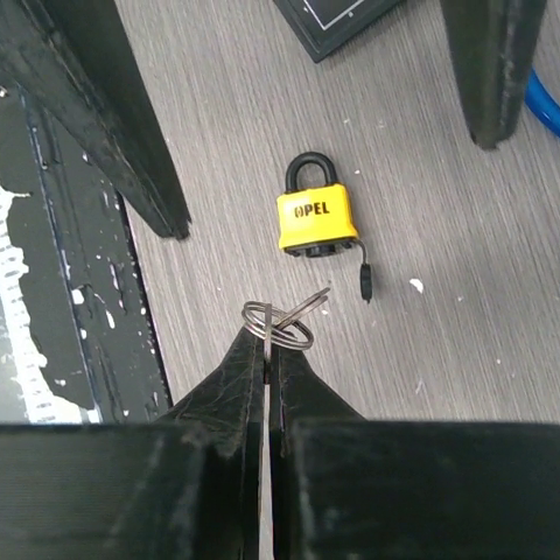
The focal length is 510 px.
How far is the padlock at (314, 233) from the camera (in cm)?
31.1
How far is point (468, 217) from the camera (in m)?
0.314
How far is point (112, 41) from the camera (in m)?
0.109
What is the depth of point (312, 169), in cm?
33.9
